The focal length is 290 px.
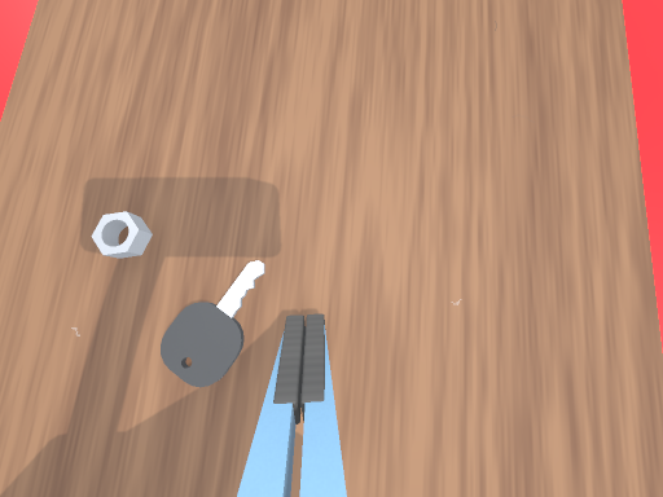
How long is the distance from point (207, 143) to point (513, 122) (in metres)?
0.131

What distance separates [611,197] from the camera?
0.379 ft

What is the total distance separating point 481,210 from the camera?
0.116 metres

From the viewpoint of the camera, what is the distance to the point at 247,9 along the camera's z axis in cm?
13.8

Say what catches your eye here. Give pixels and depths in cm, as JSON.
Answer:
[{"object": "nut", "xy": [113, 231], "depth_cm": 11.6}, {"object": "key", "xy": [209, 334], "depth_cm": 10.8}]

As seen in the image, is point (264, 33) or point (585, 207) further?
point (264, 33)

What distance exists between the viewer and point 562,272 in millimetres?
111

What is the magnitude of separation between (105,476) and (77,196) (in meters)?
0.109

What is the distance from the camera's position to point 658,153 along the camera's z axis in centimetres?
11.8

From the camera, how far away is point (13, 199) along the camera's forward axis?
0.124 meters

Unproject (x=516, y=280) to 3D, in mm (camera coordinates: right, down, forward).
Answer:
(70, 12, 111)

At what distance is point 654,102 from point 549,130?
4.6 cm

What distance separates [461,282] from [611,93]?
0.346 ft

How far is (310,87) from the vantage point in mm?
129

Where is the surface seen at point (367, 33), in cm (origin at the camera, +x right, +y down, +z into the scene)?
(1.6, -9.9, 13.3)

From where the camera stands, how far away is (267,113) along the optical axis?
128mm
